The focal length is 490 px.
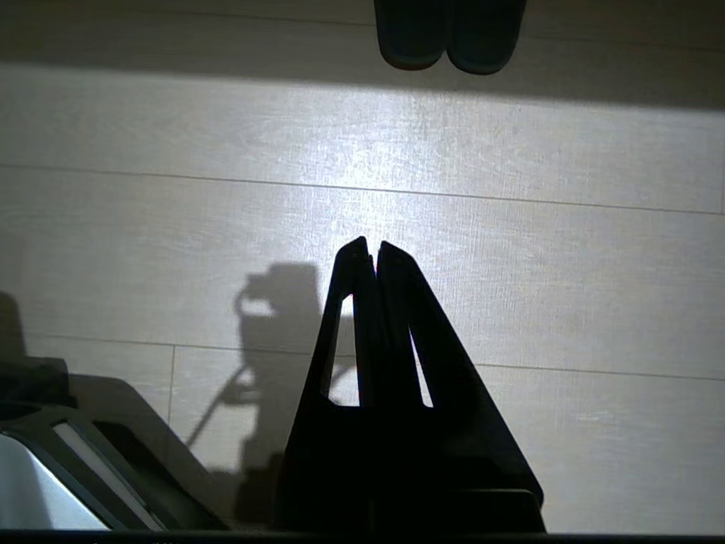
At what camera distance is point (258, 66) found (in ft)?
1.86

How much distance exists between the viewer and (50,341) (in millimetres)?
544

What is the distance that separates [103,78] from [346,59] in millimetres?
286

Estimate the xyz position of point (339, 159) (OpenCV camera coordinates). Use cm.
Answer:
(-2.9, -13.2, 57.1)

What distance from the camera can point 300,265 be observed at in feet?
1.85

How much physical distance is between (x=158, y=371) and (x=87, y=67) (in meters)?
0.37

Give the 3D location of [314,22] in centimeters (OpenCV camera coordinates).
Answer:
(-5.8, -29.5, 57.2)

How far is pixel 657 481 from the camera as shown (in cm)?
58.4

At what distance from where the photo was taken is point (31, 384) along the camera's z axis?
46.4 centimetres

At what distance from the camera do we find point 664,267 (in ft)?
1.94

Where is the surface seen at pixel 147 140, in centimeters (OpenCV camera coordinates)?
(-25.3, -15.4, 55.6)

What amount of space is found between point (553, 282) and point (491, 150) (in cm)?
17.1

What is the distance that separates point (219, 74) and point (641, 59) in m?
0.50

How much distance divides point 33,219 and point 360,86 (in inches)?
16.28

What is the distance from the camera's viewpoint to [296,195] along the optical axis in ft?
1.86

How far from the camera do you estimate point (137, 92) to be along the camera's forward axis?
55.6cm

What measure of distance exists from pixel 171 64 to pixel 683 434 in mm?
742

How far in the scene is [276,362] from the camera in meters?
0.56
